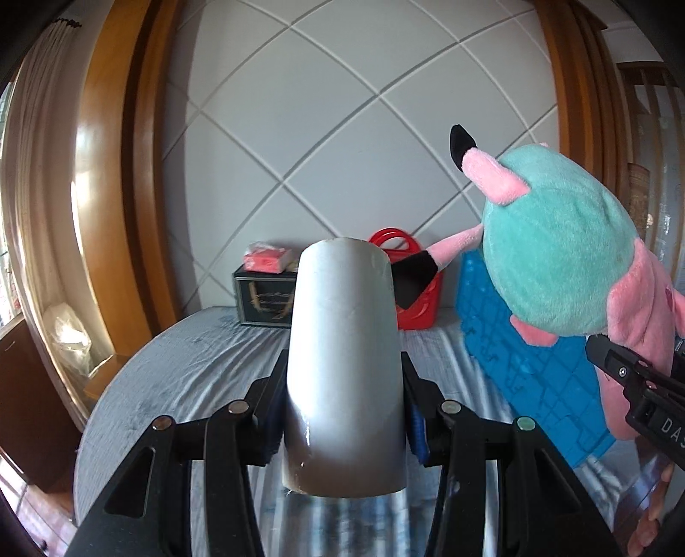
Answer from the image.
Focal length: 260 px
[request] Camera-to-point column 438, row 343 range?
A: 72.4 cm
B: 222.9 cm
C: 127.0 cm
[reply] A: 72.4 cm
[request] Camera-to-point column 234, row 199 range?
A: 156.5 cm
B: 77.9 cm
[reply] B: 77.9 cm
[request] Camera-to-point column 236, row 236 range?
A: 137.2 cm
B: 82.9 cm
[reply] B: 82.9 cm
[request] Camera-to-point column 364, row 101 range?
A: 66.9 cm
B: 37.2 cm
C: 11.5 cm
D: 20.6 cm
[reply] A: 66.9 cm
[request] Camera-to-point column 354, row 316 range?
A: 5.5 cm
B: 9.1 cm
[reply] B: 9.1 cm
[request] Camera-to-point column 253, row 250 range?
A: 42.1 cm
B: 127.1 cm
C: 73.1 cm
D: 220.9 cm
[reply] C: 73.1 cm
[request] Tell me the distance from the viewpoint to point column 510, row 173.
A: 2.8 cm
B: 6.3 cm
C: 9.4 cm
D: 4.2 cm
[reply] C: 9.4 cm
